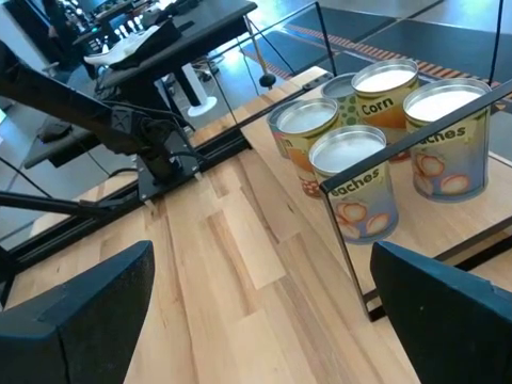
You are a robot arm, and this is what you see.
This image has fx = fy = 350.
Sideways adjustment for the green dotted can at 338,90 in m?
It's 0.136 m to the right.

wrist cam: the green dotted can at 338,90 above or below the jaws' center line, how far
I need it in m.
Jog 0.022 m up.

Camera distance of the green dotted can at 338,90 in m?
It's 0.488 m away.

